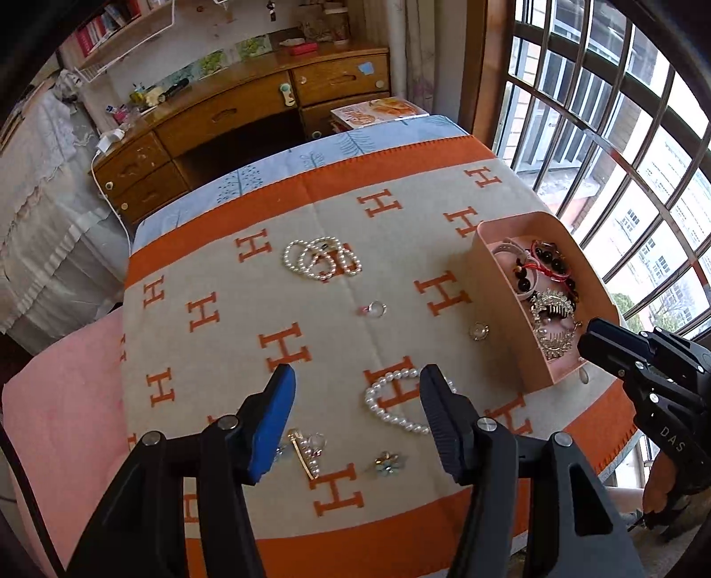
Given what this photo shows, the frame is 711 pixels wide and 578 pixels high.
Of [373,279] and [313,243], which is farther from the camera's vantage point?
[313,243]

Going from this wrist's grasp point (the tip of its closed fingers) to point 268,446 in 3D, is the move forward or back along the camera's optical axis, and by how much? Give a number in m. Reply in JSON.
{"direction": "back", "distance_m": 0.053}

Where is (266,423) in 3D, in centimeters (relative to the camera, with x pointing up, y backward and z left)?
(-4.0, -8.1, 2.9)

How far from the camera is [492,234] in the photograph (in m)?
0.28

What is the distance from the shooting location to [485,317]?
0.26m

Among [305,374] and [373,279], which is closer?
[305,374]

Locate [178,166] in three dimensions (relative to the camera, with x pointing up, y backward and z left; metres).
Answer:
(0.496, -0.762, 0.644)

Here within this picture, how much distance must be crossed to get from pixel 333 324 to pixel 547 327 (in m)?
0.23

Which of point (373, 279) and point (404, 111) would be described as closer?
point (373, 279)

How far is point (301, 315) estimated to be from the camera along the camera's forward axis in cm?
28.2

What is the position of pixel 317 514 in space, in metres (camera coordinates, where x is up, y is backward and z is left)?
(-0.194, -0.192, 0.033)

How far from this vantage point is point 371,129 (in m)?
0.44

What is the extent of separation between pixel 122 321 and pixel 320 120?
87.9 cm

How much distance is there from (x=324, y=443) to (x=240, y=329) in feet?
0.49

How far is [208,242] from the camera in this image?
34.7 cm

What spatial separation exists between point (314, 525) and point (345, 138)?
1.815ft

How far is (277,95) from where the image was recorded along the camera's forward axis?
683 millimetres

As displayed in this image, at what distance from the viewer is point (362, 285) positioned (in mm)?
290

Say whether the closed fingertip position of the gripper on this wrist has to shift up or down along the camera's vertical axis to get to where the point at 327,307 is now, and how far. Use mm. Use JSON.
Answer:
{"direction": "up", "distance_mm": 29}

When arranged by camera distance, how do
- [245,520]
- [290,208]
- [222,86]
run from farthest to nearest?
[222,86] > [290,208] > [245,520]

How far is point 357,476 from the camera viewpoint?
20.7cm

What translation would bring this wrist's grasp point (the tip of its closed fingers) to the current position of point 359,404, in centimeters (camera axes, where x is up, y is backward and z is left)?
(-5.9, -10.6, -0.6)

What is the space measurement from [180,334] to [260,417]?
277mm

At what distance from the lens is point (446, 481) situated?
0.641ft

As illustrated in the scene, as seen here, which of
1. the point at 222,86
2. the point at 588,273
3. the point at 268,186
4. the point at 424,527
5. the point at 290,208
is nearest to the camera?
the point at 424,527

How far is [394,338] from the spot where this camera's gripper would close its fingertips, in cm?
13.6

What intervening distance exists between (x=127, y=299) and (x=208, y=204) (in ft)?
0.68
